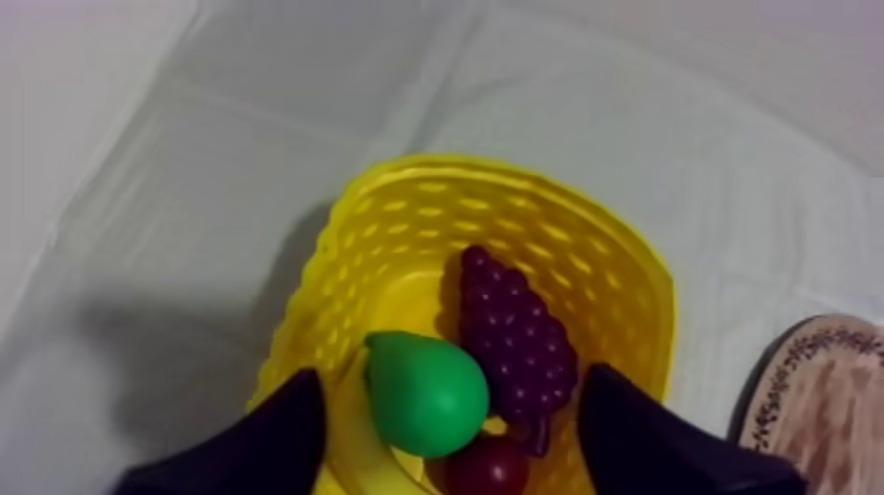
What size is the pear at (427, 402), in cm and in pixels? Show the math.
Real size ~ 6.8 cm
Edges: (427, 337), (427, 457)
Size in the image = 457 - 337 = 120 px
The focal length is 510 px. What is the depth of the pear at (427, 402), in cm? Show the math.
Distance from the camera = focal length * real size / size in the image = 510 * 6.8 / 120 = 28.9 cm
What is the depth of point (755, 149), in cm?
45.6
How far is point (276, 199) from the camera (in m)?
0.37
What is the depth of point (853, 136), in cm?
44.9
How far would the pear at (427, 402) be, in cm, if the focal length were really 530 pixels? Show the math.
Distance from the camera = focal length * real size / size in the image = 530 * 6.8 / 120 = 30.0 cm
